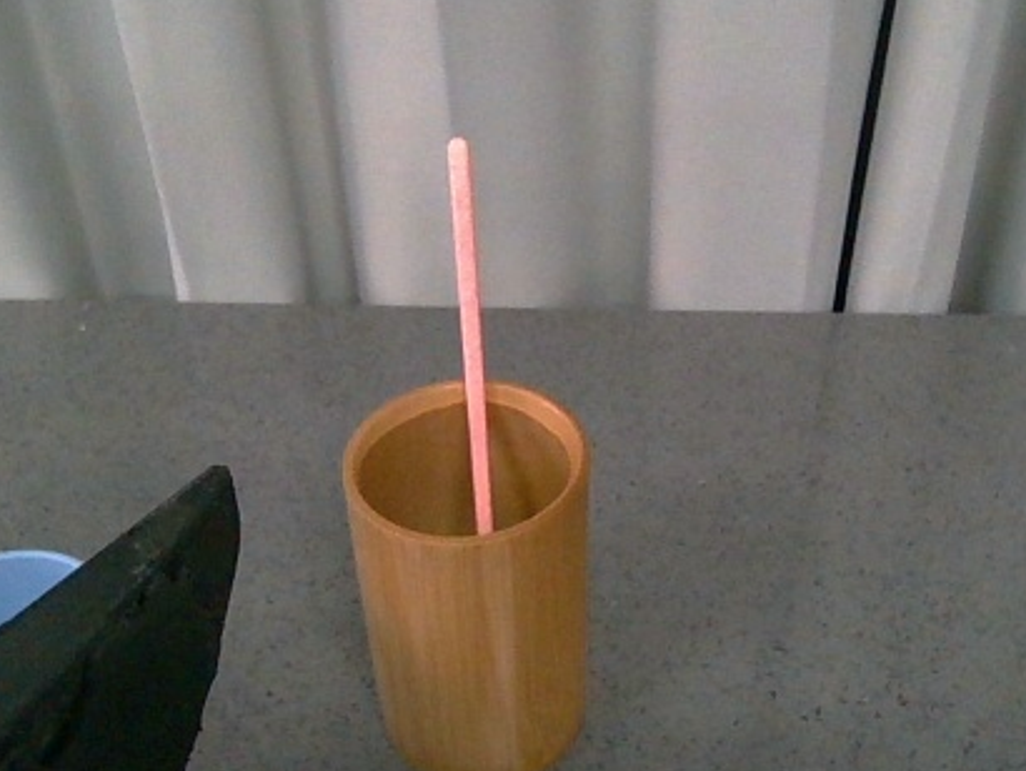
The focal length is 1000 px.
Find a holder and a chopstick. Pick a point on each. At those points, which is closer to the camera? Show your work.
Holder: at (471, 639), depth ≈ 31.8 cm
Chopstick: at (466, 324), depth ≈ 35.2 cm
Comparison: 31.8 < 35.2
Closer: holder
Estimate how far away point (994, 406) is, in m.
0.557
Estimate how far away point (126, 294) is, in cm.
72.8
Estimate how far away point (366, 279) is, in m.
0.675
